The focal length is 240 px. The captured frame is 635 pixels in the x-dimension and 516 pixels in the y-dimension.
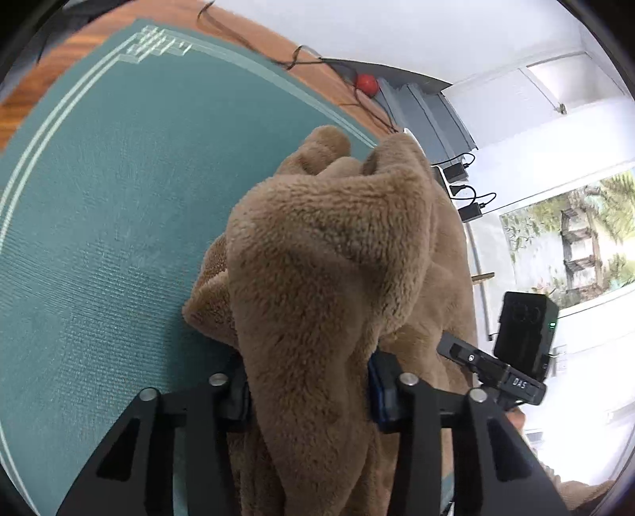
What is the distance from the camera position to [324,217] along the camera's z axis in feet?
0.22

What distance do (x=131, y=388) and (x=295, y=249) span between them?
4.66 inches

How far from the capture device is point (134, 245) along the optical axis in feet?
0.37

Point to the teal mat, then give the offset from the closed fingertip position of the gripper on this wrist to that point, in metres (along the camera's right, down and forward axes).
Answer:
[119, 198], offset (-0.117, -0.079, -0.021)

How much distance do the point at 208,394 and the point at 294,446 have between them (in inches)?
1.36

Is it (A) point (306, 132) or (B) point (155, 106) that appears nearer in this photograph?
(B) point (155, 106)

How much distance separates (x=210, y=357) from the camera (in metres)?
0.13

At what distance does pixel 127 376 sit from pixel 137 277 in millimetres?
56

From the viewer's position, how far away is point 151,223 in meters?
0.12

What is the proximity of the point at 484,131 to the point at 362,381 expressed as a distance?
2159 millimetres

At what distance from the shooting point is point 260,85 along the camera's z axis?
0.21 m

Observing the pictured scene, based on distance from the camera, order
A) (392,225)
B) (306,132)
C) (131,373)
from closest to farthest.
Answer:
(392,225) → (131,373) → (306,132)

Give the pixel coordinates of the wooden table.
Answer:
(48, 71)

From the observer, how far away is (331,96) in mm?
328

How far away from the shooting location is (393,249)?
71 mm

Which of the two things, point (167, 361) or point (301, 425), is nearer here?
point (301, 425)

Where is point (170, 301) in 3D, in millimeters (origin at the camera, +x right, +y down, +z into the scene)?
(-82, 17, 123)

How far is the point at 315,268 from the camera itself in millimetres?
68

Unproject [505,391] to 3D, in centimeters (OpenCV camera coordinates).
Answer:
(18.2, 11.4, 15.8)
